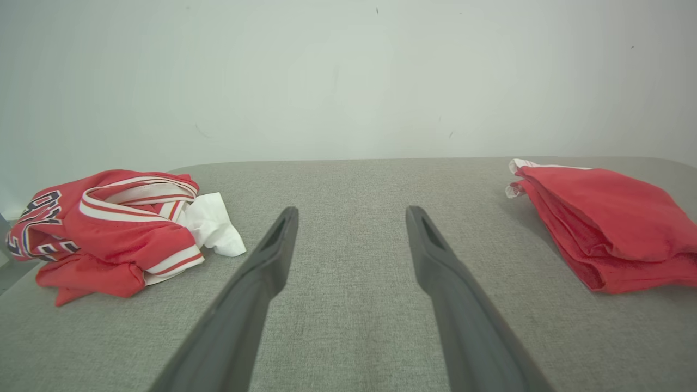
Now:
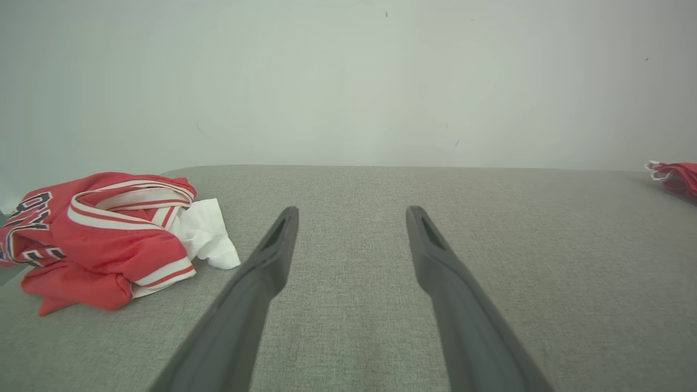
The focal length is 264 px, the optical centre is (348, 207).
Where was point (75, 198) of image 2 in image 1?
[86, 193]
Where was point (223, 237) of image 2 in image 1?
[228, 226]
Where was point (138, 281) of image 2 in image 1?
[150, 269]
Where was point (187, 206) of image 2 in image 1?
[191, 200]
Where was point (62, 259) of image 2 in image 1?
[75, 252]
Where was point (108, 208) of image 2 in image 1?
[117, 202]
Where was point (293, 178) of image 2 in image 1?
[292, 172]
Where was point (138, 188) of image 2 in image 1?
[145, 184]
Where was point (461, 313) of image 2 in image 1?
on the gripper
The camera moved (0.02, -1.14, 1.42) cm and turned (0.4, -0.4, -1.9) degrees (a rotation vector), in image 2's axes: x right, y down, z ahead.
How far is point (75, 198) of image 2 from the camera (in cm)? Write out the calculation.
Match in image 1: (86, 193)
Lens distortion: too large to triangulate
Depth by eye ≈ 21.8 cm
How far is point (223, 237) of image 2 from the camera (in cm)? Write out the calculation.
Match in image 1: (228, 226)
Lens distortion: small
Corrected for the turn = (228, 226) rotated by (-0.4, 0.4, 1.9) degrees = (230, 224)
Parallax in y = 224 - 237 = -13 px
Pixels from centre = 224 - 207 = 17 px
Depth = (focal length · move down - pixels from centre · move ahead) / parallax = (264 · (-1.14) - 17 · 1.42) / (-13) = (-300.96 - 24.14) / (-13) = -325.1 / (-13) = 25.0 cm
